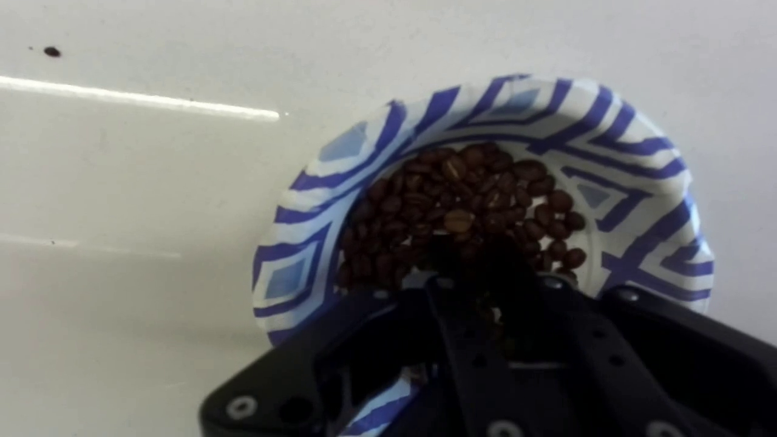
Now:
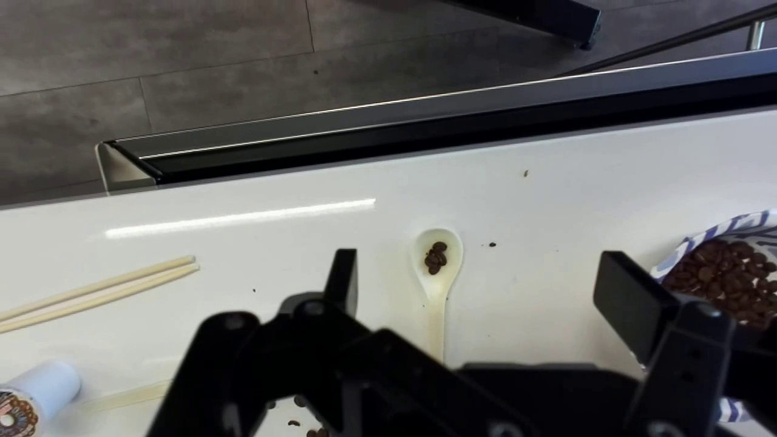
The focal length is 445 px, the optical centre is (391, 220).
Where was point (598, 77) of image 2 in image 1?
out of view
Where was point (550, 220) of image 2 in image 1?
[180, 26]
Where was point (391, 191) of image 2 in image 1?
out of view
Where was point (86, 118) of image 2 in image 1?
out of view
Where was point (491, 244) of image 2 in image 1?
[51, 49]
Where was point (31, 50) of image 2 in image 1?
out of view
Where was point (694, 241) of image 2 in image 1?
[406, 109]
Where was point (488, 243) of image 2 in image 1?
[43, 46]
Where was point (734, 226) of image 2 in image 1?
[495, 96]
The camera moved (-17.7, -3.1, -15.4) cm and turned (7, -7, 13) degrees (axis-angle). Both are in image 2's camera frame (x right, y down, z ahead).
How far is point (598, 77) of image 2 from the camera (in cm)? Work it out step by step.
Same point in image 1: out of view, so can't triangulate
Depth ≈ 34.7 cm
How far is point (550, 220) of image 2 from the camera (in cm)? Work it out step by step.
Same point in image 1: (180, 26)
Lens distortion: small
Without the rotation = (180, 26) rotated by (-7, 7, -13) degrees = (221, 137)
Shift in x = 221 − 550 = -329 px
Pixels from centre = 221 − 391 = -170 px
Depth = (focal length × move right − pixels from centre × move ahead) / shift = (445 × (-17.7) − (-170) × (-15.4)) / (-329) = (-7876.5 − 2618) / (-329) = -10494.5 / (-329) = 31.9 cm
